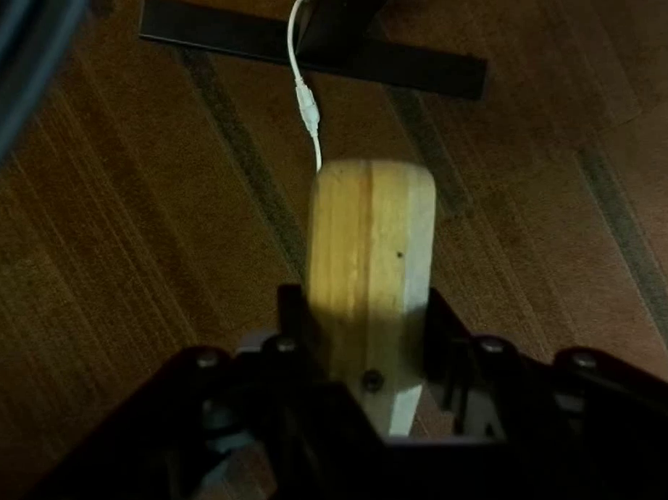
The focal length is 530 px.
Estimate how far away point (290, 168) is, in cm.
101.2
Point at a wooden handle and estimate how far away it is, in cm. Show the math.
Location: (372, 226)
Edge pixels: (307, 292), (426, 301)
Apparent size = sqrt((426 - 307)^2 + (301 - 292)^2) = 119 px
Physical size: about 3.3 cm
Depth = focal length * physical size / apparent size = 530 * 3.3 / 119 = 14.7 cm
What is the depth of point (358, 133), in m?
1.020
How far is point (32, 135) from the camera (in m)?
0.965
